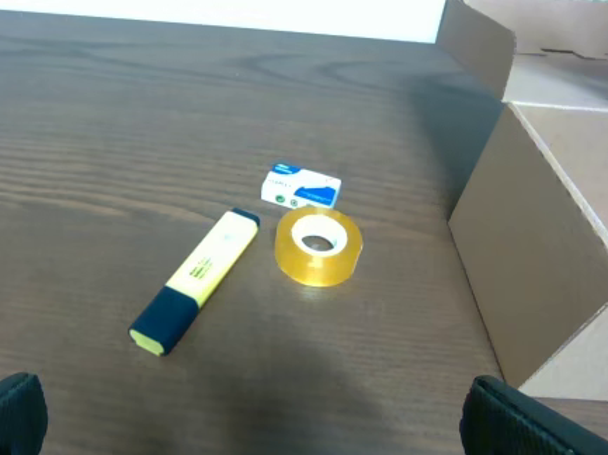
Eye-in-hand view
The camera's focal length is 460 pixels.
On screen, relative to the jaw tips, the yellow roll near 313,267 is higher.
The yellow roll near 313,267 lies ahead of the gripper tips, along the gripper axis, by 17.4 cm.
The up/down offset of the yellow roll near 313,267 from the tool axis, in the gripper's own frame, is 6.7 cm down.
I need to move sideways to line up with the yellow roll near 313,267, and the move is 3.9 cm right.
